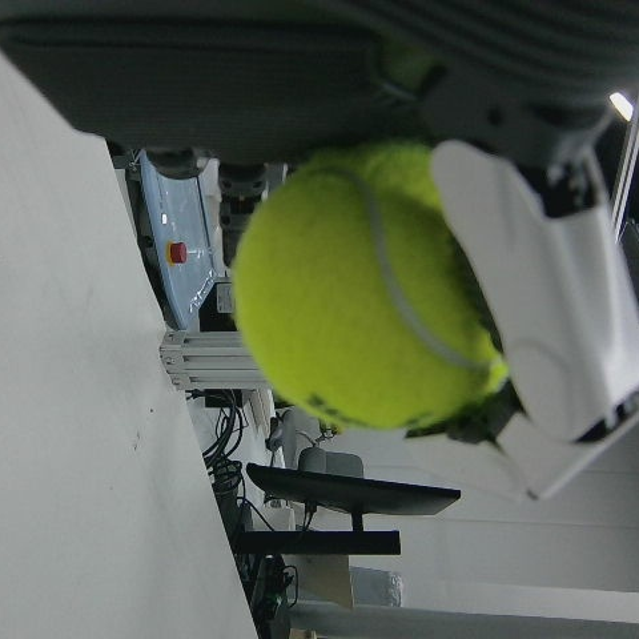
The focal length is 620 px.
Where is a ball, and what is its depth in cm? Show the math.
Location: (358, 320)
Edges: (306, 163), (400, 426)
Size in the image = √((400 - 306)² + (426 - 163)²) = 279 px
Physical size ≈ 5.6 cm
Depth = focal length · physical size / size in the image = 620 · 5.6 / 279 = 12.4 cm
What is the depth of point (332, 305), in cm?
11.5
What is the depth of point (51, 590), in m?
0.459
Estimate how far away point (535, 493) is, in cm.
12.1
